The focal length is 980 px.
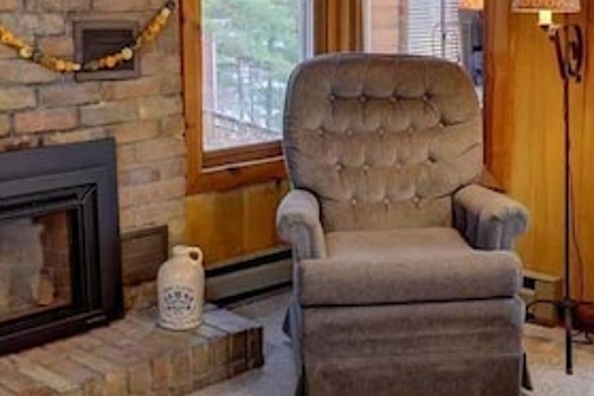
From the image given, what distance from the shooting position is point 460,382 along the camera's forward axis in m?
3.05

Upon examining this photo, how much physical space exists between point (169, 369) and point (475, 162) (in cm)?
132

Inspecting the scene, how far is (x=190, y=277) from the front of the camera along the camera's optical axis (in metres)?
3.42

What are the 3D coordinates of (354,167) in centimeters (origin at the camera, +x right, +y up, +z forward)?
(21, 11, 354)

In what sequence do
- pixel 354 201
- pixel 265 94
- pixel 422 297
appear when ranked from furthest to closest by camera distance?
pixel 265 94, pixel 354 201, pixel 422 297

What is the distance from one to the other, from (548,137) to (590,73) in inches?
12.5

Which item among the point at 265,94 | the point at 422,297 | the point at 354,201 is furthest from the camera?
the point at 265,94

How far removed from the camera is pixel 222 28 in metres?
4.02

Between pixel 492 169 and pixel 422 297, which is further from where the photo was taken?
pixel 492 169

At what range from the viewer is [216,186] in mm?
4010

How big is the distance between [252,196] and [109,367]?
123 centimetres

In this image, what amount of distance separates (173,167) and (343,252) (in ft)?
2.96

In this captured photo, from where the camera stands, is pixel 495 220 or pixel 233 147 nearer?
pixel 495 220

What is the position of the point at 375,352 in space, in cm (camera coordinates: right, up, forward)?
(24, -47, 302)

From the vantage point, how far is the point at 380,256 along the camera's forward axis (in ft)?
9.98

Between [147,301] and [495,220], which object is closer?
[495,220]

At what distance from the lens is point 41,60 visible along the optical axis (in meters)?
3.28

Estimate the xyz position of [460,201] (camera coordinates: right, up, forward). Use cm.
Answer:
(58, -1, 344)

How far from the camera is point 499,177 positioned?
391 centimetres

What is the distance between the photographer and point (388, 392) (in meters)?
3.06

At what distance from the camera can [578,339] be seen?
3625 mm

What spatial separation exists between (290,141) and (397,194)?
0.43 m

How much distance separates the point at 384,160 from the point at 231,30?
96 cm
